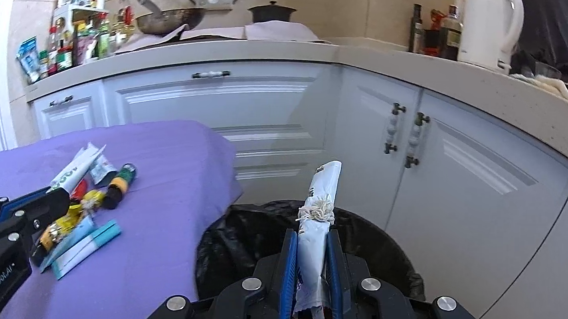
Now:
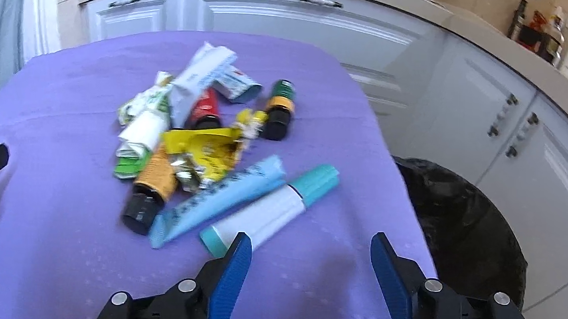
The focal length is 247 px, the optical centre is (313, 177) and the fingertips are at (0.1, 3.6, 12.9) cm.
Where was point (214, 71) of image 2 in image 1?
[84, 166]
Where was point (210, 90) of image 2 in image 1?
[82, 180]
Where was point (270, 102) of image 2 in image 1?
[110, 183]
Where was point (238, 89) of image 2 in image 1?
[101, 176]
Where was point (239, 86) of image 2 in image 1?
[102, 173]
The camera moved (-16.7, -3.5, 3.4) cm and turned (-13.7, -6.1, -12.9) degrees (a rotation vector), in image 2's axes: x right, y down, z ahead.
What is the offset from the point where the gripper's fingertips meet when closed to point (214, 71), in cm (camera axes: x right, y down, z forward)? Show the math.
Same point in image 1: (84, 166)
Lens distortion: too large to triangulate
Depth ≈ 18.6 cm
Right of the camera ≈ -8.4 cm
Down from the camera ≈ -9.1 cm
From the fingertips = (right, down, depth) - fingertips = (-8.4, -9.1, 18.6) - (0.1, 3.6, 12.9) = (-8.5, -12.7, 5.7) cm
Would closing now pinch that exact spot? no
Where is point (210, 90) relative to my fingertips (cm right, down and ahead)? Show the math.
Same point in image 1: (82, 180)
Lens distortion: too large to triangulate
Depth ≈ 18.9 cm
Right of the camera ≈ -8.8 cm
Down from the camera ≈ -7.4 cm
From the fingertips = (right, down, depth) - fingertips = (-8.8, -7.4, 18.9) - (0.1, 3.6, 12.9) = (-8.9, -11.0, 6.0) cm
Would closing now pinch that exact spot? no
